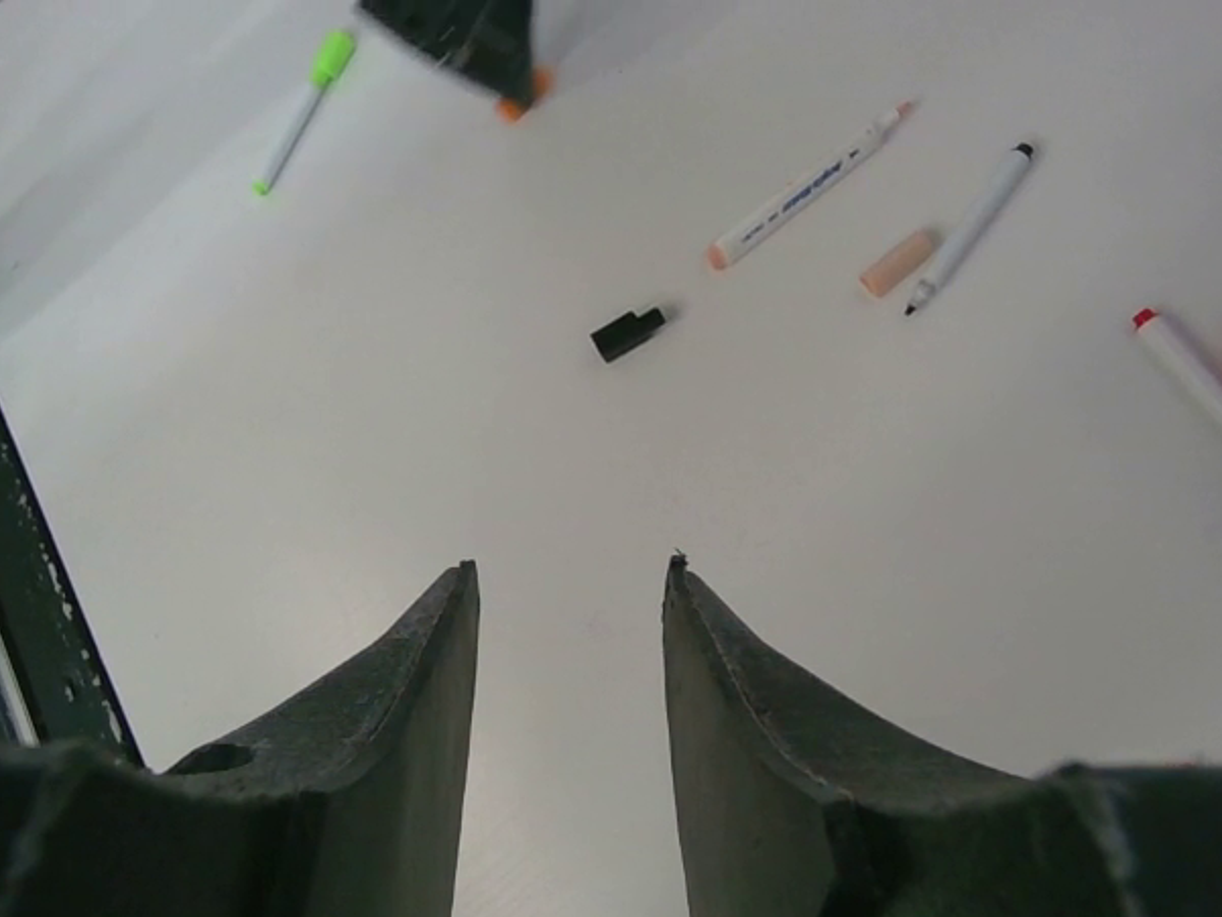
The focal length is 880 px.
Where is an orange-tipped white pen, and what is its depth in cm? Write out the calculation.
Pixel: (791, 202)
Endpoints: (709, 263), (909, 112)
Apparent span = √((909 - 709)² + (263 - 112)²) = 251 px
True span ≈ 11.1 cm
Depth = focal length × true span / apparent span = 880 × 11.1 / 251 = 38.9 cm
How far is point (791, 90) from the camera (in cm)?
41.3
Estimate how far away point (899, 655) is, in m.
0.337
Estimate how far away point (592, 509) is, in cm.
39.4
